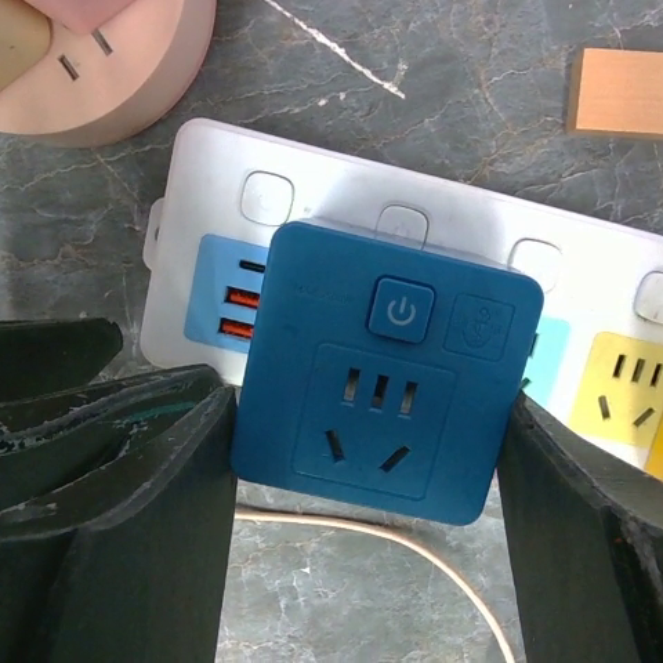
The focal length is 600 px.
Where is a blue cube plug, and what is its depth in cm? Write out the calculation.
Pixel: (395, 325)
Edge pixels: (252, 345), (512, 402)
Size in the image = sqrt((512 - 252)^2 + (402 - 345)^2) = 266 px
Physical size ≈ 5.7 cm
Distance = focal length * physical size / size in the image = 600 * 5.7 / 266 = 12.9 cm
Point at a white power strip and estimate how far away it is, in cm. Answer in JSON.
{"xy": [636, 283], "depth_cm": 18.3}
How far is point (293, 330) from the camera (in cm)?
12.6
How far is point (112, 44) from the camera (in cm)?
17.3
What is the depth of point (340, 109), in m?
0.204
